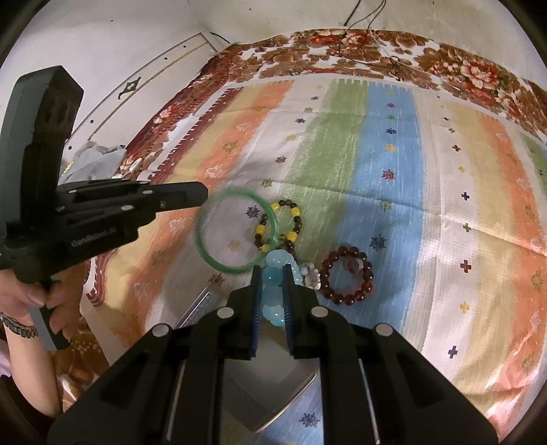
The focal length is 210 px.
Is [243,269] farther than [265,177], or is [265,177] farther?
[265,177]

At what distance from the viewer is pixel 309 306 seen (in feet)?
0.273

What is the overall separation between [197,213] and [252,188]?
10.8 cm

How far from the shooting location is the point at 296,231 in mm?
287

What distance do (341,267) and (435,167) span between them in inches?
9.40

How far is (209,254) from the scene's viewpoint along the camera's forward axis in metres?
0.306

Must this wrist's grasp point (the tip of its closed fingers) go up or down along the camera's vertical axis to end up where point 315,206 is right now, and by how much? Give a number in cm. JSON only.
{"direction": "up", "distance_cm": 5.9}

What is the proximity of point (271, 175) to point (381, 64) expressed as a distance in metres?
0.600

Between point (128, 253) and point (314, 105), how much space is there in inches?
20.71

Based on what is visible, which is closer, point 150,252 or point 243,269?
point 243,269

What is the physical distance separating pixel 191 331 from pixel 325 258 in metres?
0.217

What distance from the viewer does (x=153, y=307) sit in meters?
0.280

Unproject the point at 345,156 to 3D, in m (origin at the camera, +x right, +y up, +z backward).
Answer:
(0.122, 0.110, -0.331)

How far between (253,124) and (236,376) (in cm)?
48.6

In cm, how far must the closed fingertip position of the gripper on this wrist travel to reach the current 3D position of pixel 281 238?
16.2

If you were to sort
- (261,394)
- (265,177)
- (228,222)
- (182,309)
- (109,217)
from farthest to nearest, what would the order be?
(265,177)
(228,222)
(182,309)
(261,394)
(109,217)

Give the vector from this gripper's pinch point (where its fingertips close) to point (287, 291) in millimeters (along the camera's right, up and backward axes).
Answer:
(6, 3, 31)

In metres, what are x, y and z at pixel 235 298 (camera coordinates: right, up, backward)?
(-0.017, -0.035, -0.090)

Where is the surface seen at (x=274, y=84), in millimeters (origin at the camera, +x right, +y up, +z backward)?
(4, 427, -552)

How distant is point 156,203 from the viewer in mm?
113

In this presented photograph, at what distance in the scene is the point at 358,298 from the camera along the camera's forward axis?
8.58 inches

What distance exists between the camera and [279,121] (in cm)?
43.4

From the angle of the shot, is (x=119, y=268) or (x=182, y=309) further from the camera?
(x=119, y=268)

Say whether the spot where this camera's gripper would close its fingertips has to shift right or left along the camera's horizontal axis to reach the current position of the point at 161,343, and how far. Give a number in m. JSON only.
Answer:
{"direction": "left", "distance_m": 0.039}

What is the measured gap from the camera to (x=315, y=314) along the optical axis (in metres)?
0.074

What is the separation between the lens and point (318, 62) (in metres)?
0.572

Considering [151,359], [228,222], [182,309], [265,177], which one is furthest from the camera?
[265,177]
